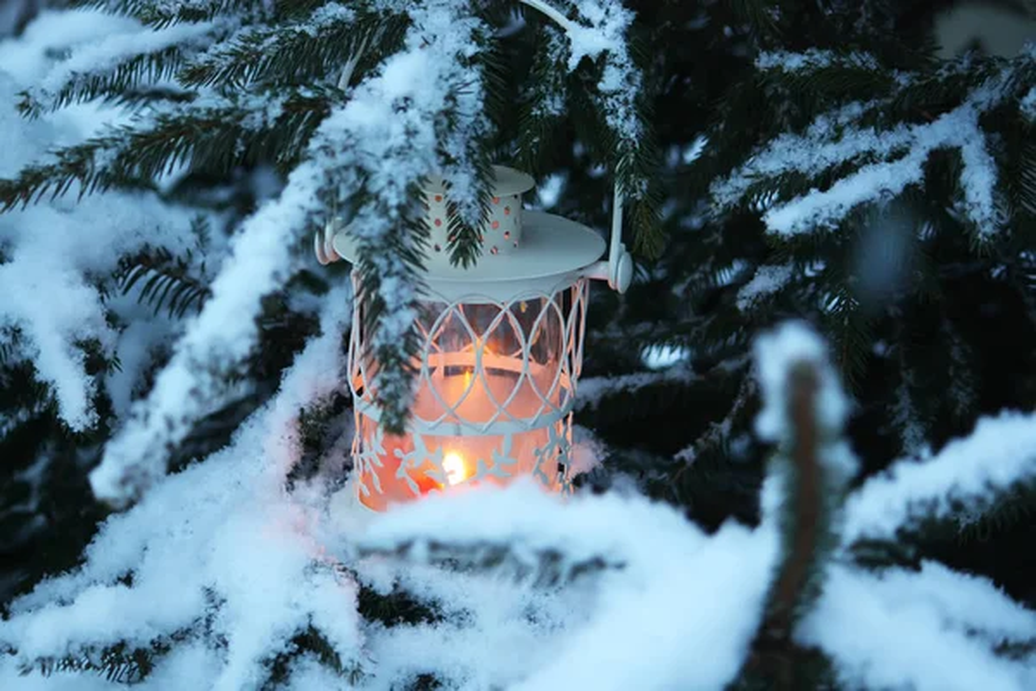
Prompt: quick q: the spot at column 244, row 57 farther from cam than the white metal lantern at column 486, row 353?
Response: No

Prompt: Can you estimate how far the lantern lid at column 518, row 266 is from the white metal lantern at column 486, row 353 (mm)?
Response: 75 mm

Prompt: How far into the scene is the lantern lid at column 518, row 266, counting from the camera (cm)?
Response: 53.9 cm

